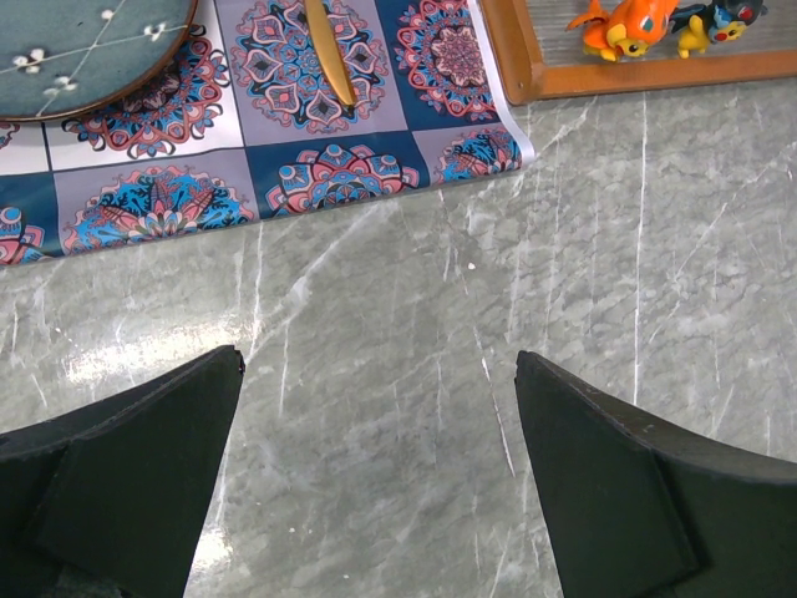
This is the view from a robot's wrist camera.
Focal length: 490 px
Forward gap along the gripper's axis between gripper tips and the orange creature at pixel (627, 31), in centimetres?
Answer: Still 27.5 centimetres.
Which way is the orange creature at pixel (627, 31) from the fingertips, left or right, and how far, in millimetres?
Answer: Close to 160 millimetres to the right.
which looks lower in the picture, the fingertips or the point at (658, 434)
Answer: In the picture, the point at (658, 434) appears lower than the fingertips.
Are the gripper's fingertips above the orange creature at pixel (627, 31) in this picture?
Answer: No.
